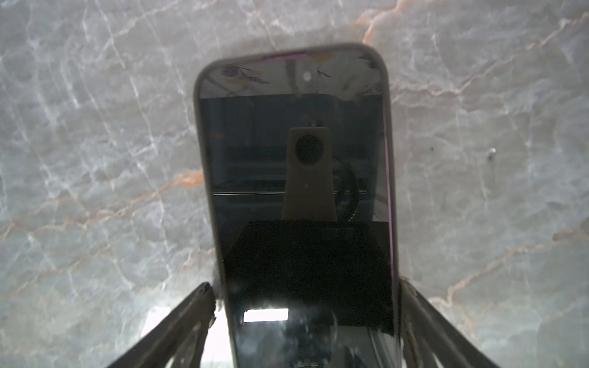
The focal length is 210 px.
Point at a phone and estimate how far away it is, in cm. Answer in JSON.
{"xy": [336, 251], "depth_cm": 8.8}
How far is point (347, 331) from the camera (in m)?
0.091
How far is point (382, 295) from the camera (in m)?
0.089
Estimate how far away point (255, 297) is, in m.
0.091
